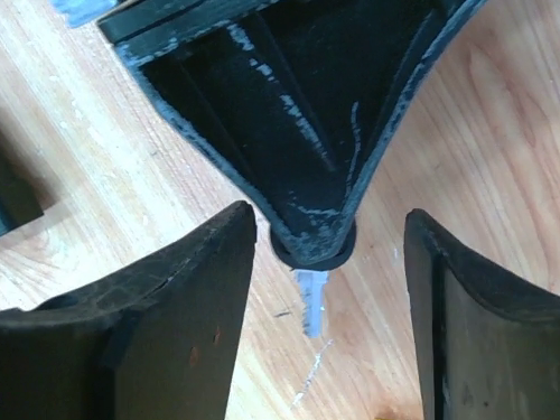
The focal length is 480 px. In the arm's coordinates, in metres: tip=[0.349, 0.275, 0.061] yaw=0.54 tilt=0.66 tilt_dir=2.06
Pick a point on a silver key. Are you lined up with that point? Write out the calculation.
Silver key: at (310, 279)
Spot straight below the gripper: (327, 214)
Gap right in the image ≈ -0.006 m
Gap up in the image ≈ -0.024 m
Image right, in the arm's axes = (cos(yaw), sin(yaw)) = (cos(0.54), sin(0.54)) = (0.858, 0.514)
Image up, in the arm's axes = (-sin(yaw), cos(yaw)) = (-0.514, 0.858)
Move = gap right × image right + gap up × image up = -0.006 × (0.858, 0.514) + (-0.024) × (-0.514, 0.858) = (0.007, -0.024) m
Target = tip + move = (0.349, 0.275) + (0.007, -0.024) = (0.356, 0.251) m
Length of the move = √(0.007² + (-0.024)²) = 0.025 m
Lined up (within 0.02 m)? 0.025 ≥ 0.02, so no
